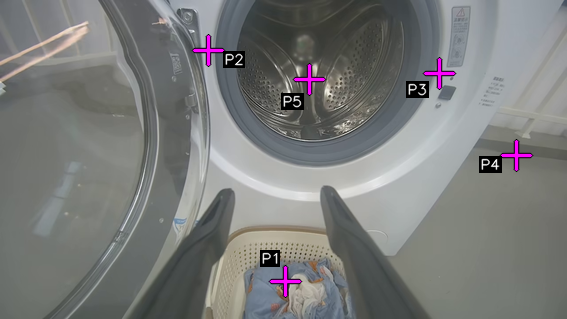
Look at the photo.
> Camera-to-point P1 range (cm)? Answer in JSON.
{"answer_cm": 45.4}
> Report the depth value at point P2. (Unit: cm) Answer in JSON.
{"answer_cm": 29.8}
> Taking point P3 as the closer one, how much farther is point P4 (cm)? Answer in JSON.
{"answer_cm": 87.2}
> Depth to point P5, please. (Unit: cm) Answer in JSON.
{"answer_cm": 62.0}
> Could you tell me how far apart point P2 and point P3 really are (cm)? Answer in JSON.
{"answer_cm": 34.0}
